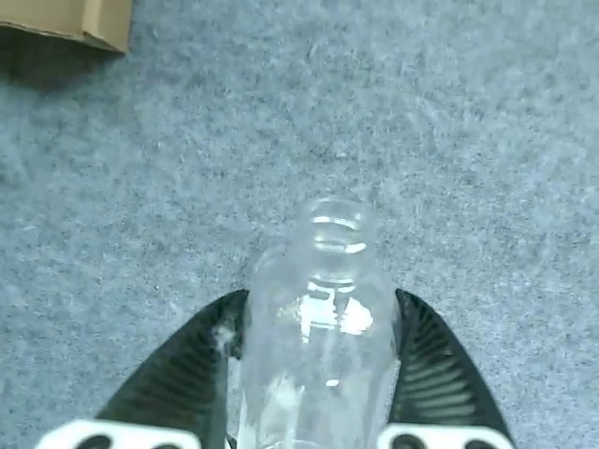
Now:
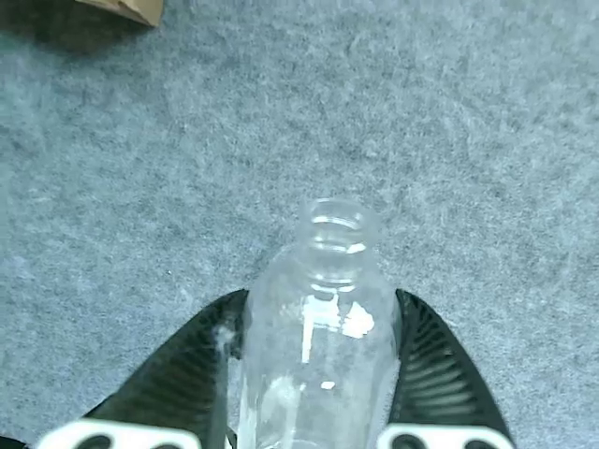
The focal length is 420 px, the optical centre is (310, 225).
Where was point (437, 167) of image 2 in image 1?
[407, 162]
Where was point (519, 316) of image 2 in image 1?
[506, 300]
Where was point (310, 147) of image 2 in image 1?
[281, 153]
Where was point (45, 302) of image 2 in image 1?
[40, 328]
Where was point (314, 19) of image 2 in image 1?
[273, 31]
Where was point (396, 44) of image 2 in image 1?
[354, 47]
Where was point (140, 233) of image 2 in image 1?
[126, 252]
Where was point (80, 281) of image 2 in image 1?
[72, 304]
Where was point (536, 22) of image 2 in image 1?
[487, 13]
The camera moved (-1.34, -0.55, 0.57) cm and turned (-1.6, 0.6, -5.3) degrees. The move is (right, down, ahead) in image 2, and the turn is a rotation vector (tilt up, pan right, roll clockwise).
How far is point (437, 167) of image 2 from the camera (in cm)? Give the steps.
Same point in image 1: (407, 162)
Lens distortion: small
Corrected for the turn = (407, 162) rotated by (1.6, -0.6, 5.3) degrees = (409, 159)
Shift in x = 409 - 437 = -28 px
Pixels from centre = 409 - 310 = 99 px
Depth = (focal length * move right - pixels from centre * move ahead) / shift = (420 * (-1.34) - 99 * 0.57) / (-28) = (-562.8 - 56.43) / (-28) = -619.23 / (-28) = 22.1 cm
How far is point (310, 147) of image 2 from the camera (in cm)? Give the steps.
Same point in image 1: (281, 153)
Lens distortion: small
Corrected for the turn = (281, 153) rotated by (1.6, -0.6, 5.3) degrees = (284, 138)
Shift in x = 284 - 310 = -26 px
Pixels from centre = 284 - 310 = -26 px
Depth = (focal length * move right - pixels from centre * move ahead) / shift = (420 * (-1.34) - (-26) * 0.57) / (-26) = (-562.8 - (-14.82)) / (-26) = -547.98 / (-26) = 21.1 cm
